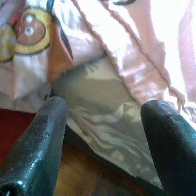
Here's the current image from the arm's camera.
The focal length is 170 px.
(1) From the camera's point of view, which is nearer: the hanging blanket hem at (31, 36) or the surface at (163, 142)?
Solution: The surface at (163, 142)
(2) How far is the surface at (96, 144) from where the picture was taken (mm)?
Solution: Roughly 395 millimeters
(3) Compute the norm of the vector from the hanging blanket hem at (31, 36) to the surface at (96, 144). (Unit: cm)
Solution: Roughly 27.4 centimeters
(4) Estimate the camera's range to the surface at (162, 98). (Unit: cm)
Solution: Roughly 24.6 centimeters
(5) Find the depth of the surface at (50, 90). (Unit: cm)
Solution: Roughly 34.0 centimeters
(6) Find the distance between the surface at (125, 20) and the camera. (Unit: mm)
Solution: Roughly 261 millimeters
